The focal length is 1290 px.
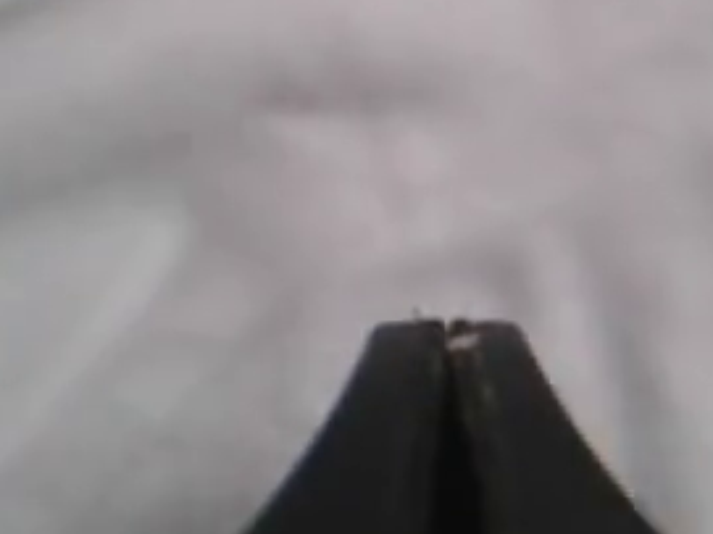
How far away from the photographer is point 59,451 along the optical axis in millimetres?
157

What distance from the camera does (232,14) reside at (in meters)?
0.147

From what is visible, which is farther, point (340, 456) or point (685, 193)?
point (685, 193)

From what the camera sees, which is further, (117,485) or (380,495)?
(117,485)

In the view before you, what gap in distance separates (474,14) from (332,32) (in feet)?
0.056

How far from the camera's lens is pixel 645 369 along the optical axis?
16.2 centimetres

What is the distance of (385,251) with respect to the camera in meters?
0.155

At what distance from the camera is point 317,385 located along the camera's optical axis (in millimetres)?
158

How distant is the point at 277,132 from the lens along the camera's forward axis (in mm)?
150

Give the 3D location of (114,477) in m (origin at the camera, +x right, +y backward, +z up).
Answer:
(-0.028, -0.158, -0.024)

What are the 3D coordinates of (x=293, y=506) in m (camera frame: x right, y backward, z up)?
(-0.004, -0.088, -0.015)

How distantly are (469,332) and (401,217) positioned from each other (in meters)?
0.042

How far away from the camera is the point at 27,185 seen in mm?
150

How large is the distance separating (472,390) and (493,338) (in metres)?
0.012

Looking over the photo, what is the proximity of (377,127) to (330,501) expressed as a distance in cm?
7.1

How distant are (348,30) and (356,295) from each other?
0.103 ft

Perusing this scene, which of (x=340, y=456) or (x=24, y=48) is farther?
(x=24, y=48)

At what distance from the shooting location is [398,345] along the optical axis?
0.111 metres

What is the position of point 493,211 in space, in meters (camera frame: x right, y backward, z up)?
(0.016, -0.155, 0.007)

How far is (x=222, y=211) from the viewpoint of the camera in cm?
15.2

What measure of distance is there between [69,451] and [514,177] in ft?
0.198
